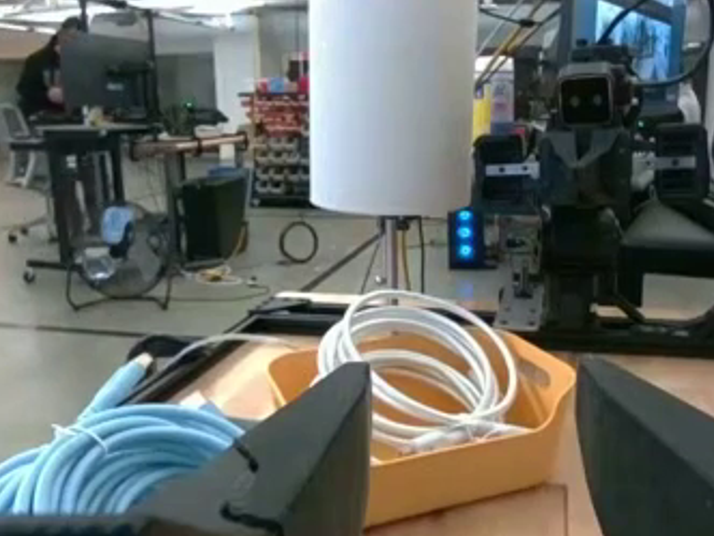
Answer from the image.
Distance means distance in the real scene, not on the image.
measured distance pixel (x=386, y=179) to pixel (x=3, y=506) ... 35.6 cm.
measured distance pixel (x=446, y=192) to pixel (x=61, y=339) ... 257.8 cm.
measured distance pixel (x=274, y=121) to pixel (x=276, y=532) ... 459.3 cm.
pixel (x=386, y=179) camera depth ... 57.9 cm.
